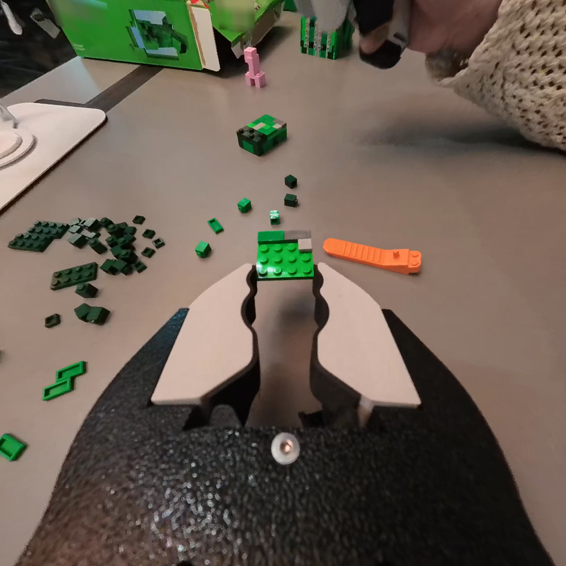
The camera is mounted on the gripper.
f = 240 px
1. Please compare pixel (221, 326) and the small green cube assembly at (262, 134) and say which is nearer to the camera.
pixel (221, 326)
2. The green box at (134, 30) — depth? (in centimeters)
around 36.5 centimeters
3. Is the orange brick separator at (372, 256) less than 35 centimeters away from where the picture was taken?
yes
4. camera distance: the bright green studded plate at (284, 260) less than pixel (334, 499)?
no
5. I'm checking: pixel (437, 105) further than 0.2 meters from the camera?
yes
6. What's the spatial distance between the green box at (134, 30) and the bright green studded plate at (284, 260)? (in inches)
around 19.5 inches
